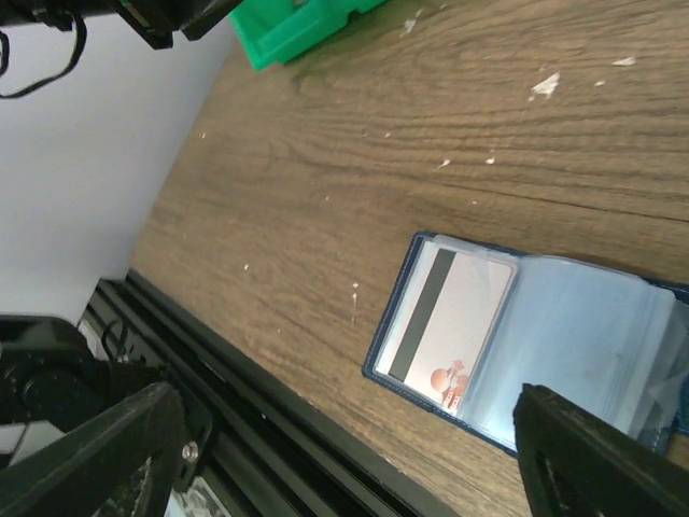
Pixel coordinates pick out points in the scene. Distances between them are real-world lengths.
- the point at column 314, row 240 → the point at column 427, row 237 length: 114 millimetres.
- measured depth of the point at column 151, row 51: 609 millimetres.
- the point at column 529, row 407 depth from viewpoint: 82 millimetres.
- excess range of the point at column 268, row 366 relative to the point at column 363, row 404: 67 millimetres.
